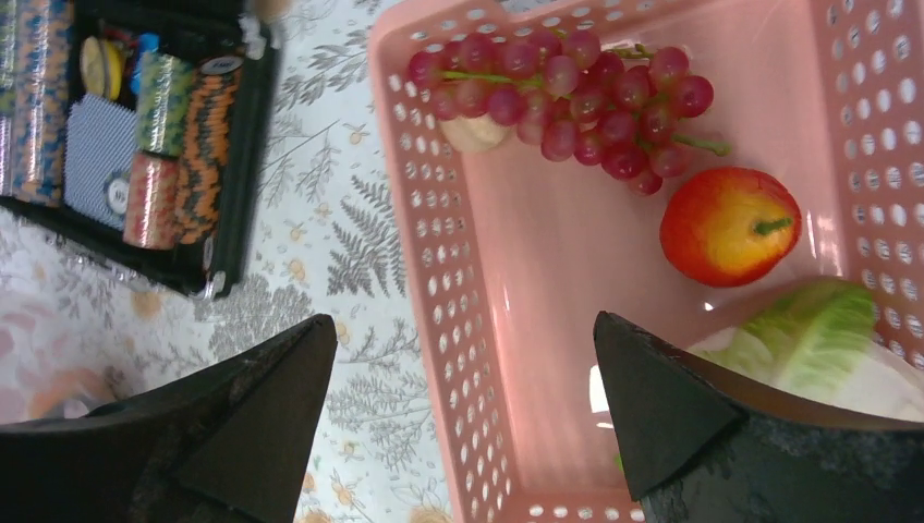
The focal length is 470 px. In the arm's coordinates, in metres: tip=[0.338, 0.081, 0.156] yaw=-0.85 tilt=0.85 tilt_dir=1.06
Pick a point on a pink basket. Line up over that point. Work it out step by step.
Pink basket: pixel (531, 233)
Going straight down, the gripper lands at: (554, 276)
Gap right in the image ≈ -0.014 m
Gap up in the image ≈ 0.026 m
Image right, in the arm's axes = (cos(yaw), sin(yaw)) = (cos(-0.85), sin(-0.85)) = (0.660, -0.751)
Image up, in the arm's axes = (-sin(yaw), cos(yaw)) = (0.751, 0.660)
Move = gap right * image right + gap up * image up = -0.014 * (0.660, -0.751) + 0.026 * (0.751, 0.660) = (0.010, 0.028) m
Target = tip + move = (0.338, 0.081) + (0.010, 0.028) = (0.348, 0.109) m
Distance to move = sqrt(0.010^2 + 0.028^2) = 0.030 m
Lined up before the move (within 0.02 m)? 0.030 >= 0.02, so no
